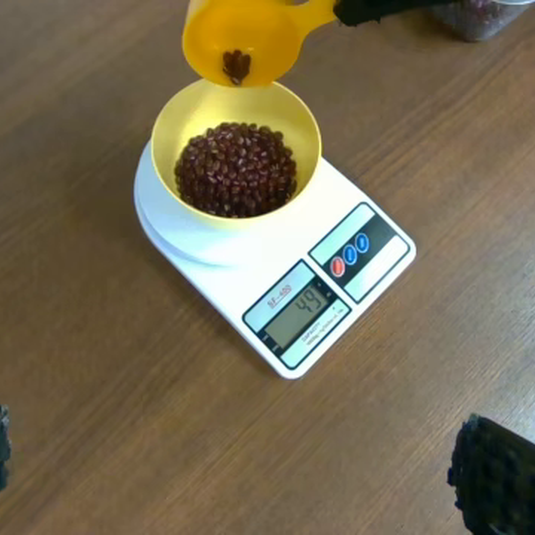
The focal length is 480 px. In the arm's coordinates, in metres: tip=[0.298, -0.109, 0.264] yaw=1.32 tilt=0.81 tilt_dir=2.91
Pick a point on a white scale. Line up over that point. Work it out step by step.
White scale: pixel (294, 274)
Going straight down, the gripper lands at: (242, 445)
Gap right in the picture: about 0.040 m
Gap up in the picture: about 0.126 m
Picture right, in the arm's axes = (cos(yaw), sin(yaw)) = (cos(1.32), sin(1.32)) = (0.248, 0.969)
Picture up, in the arm's axes = (-sin(yaw), cos(yaw)) = (-0.969, 0.248)
Move = gap right * picture right + gap up * picture up = 0.040 * (0.248, 0.969) + 0.126 * (-0.969, 0.248) = (-0.112, 0.070) m
Target = tip + move = (0.298, -0.109) + (-0.112, 0.070) = (0.186, -0.039) m
Length of the move = sqrt((-0.112)^2 + 0.070^2) = 0.132 m
Lined up before the move (within 0.02 m)? 0.132 >= 0.02, so no
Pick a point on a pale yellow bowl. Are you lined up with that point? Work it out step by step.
Pale yellow bowl: pixel (210, 104)
Going straight down, the gripper lands at: (242, 445)
Gap right in the picture: about -0.026 m
Gap up in the picture: about 0.248 m
Picture right, in the arm's axes = (cos(yaw), sin(yaw)) = (cos(1.32), sin(1.32)) = (0.248, 0.969)
Picture up, in the arm's axes = (-sin(yaw), cos(yaw)) = (-0.969, 0.248)
Move = gap right * picture right + gap up * picture up = -0.026 * (0.248, 0.969) + 0.248 * (-0.969, 0.248) = (-0.247, 0.036) m
Target = tip + move = (0.298, -0.109) + (-0.247, 0.036) = (0.051, -0.073) m
Length of the move = sqrt((-0.247)^2 + 0.036^2) = 0.250 m
Lined up (within 0.02 m)? 0.250 >= 0.02, so no
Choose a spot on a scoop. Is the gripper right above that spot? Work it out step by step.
Scoop: pixel (262, 28)
Going straight down, the gripper lands at: (242, 445)
Gap right in the picture: about 0.010 m
Gap up in the picture: about 0.208 m
Picture right, in the arm's axes = (cos(yaw), sin(yaw)) = (cos(1.32), sin(1.32)) = (0.248, 0.969)
Picture up, in the arm's axes = (-sin(yaw), cos(yaw)) = (-0.969, 0.248)
Move = gap right * picture right + gap up * picture up = 0.010 * (0.248, 0.969) + 0.208 * (-0.969, 0.248) = (-0.199, 0.061) m
Target = tip + move = (0.298, -0.109) + (-0.199, 0.061) = (0.099, -0.048) m
Length of the move = sqrt((-0.199)^2 + 0.061^2) = 0.208 m
Lined up (within 0.02 m)? 0.208 >= 0.02, so no
